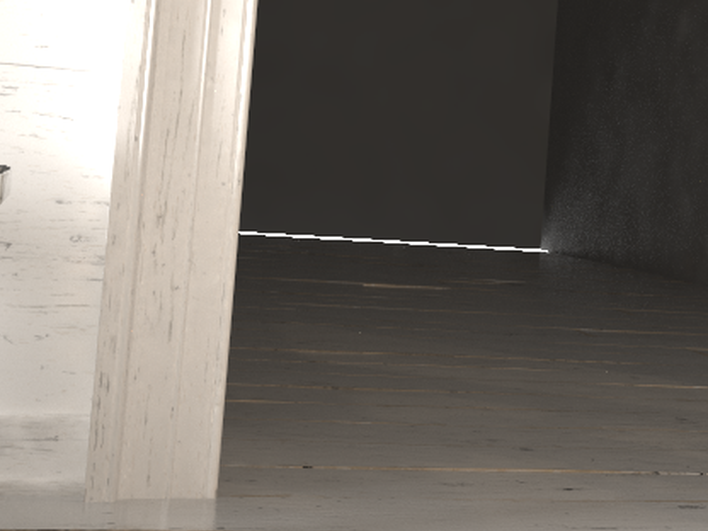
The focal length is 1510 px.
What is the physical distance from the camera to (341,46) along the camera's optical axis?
25.1ft

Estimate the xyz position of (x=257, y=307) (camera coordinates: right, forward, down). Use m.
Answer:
(-0.23, 3.70, 0.10)

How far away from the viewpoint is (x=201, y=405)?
1592 millimetres

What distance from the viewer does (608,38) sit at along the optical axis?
699 centimetres

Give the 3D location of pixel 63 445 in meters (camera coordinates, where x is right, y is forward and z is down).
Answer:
(-0.29, 1.59, 0.18)

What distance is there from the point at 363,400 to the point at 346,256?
3.80 m

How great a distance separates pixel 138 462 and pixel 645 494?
1.89 feet

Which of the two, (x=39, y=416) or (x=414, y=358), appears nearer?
(x=39, y=416)

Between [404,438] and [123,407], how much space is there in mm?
556

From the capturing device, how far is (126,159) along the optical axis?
153 centimetres

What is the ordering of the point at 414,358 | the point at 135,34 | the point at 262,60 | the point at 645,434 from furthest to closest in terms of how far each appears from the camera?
1. the point at 262,60
2. the point at 414,358
3. the point at 645,434
4. the point at 135,34

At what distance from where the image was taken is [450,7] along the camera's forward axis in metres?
7.74

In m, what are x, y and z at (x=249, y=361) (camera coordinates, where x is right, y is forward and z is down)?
(-0.18, 2.70, 0.16)

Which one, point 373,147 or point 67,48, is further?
point 373,147

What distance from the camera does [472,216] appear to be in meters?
7.84

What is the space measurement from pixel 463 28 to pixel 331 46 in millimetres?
706

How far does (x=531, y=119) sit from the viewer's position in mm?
7861

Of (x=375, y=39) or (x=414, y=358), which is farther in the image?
(x=375, y=39)

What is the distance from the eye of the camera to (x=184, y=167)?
157 centimetres

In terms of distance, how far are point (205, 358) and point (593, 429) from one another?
2.56 feet

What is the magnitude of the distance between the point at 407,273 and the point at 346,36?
265 cm

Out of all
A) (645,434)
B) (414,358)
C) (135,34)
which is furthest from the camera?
(414,358)

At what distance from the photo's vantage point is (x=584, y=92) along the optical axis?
7.30m
